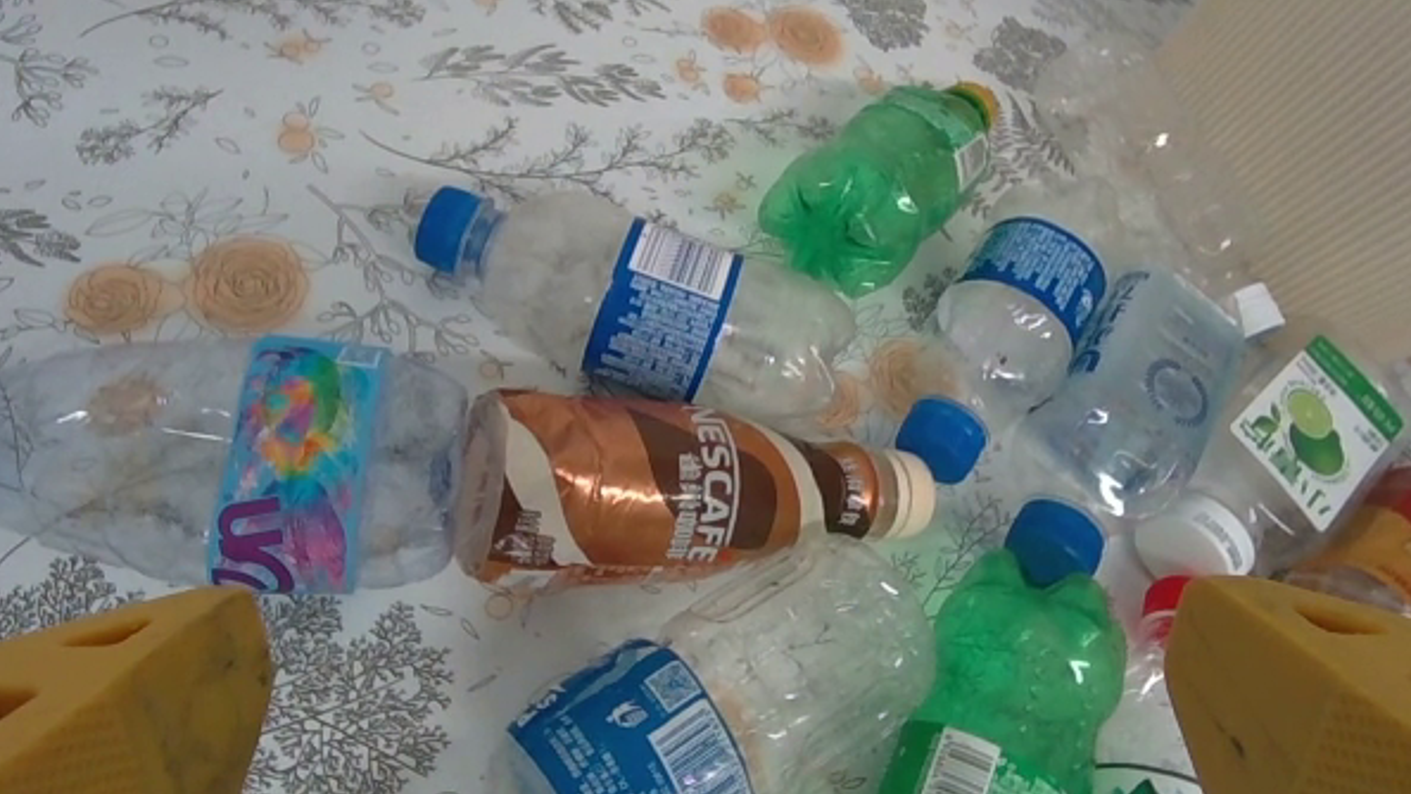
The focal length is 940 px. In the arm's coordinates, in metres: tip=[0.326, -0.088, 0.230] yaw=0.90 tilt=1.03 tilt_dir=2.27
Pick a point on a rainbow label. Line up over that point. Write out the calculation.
Rainbow label: pixel (309, 400)
Where the gripper would land: (511, 773)
Gap right in the picture ~ -0.066 m
Gap up in the picture ~ 0.093 m
Picture right, in the arm's axes = (cos(yaw), sin(yaw)) = (cos(0.90), sin(0.90)) = (0.622, 0.783)
Picture up, in the arm's axes = (-sin(yaw), cos(yaw)) = (-0.783, 0.622)
Move = gap right * picture right + gap up * picture up = -0.066 * (0.622, 0.783) + 0.093 * (-0.783, 0.622) = (-0.114, 0.006) m
New position = tip + move = (0.326, -0.088) + (-0.114, 0.006) = (0.212, -0.082) m
Distance to move = sqrt((-0.114)**2 + 0.006**2) = 0.114 m
Lined up before the move (within 0.02 m)? 0.114 >= 0.02, so no
